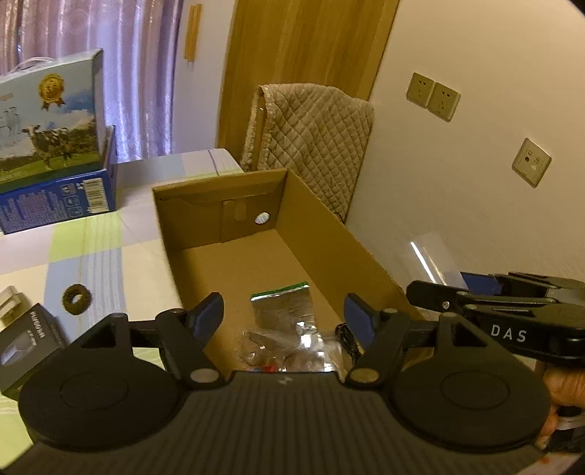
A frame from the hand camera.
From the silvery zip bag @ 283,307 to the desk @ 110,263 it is 28.2 cm.
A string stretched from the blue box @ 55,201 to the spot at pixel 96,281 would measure 18.6 cm.
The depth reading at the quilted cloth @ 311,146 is 76.0 cm.
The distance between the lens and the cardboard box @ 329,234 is 37.0 cm.
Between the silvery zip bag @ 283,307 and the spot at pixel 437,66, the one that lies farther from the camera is the spot at pixel 437,66.
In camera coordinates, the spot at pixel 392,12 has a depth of 60.0 cm.
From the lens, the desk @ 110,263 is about 37.0 cm away.
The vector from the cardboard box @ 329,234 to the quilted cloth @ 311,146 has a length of 46.3 cm.
